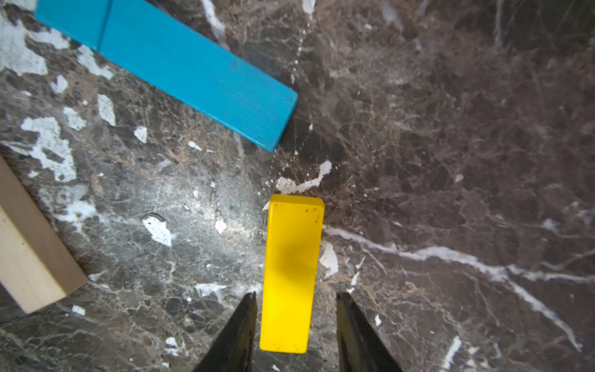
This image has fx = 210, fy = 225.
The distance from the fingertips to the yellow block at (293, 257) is 2 cm.
